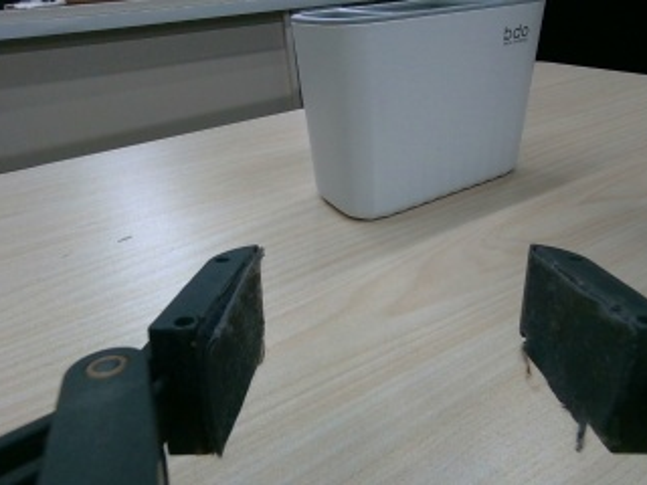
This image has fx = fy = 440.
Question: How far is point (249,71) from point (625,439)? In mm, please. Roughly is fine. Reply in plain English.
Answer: The segment joining point (249,71) and point (625,439) has a length of 1574 mm.

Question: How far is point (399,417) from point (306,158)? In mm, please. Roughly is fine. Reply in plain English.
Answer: The segment joining point (399,417) and point (306,158) has a length of 261 mm.

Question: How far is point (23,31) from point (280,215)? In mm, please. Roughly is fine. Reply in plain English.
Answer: The segment joining point (23,31) and point (280,215) has a length of 1264 mm.

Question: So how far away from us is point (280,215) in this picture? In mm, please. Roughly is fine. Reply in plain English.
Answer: The camera is separated from point (280,215) by 287 mm.

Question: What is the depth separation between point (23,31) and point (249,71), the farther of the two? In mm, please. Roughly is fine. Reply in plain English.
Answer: With point (23,31) set to zero depth, point (249,71) sits at 317 mm.

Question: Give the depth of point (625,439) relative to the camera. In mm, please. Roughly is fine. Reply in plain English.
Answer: Point (625,439) sits 69 mm from the camera.

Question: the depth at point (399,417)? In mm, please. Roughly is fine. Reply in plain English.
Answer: The estimated depth of point (399,417) from the camera is 150 mm.

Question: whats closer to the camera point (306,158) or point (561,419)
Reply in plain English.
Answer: Comparing point (306,158) and point (561,419), the smaller distance from the camera belongs to point (561,419).

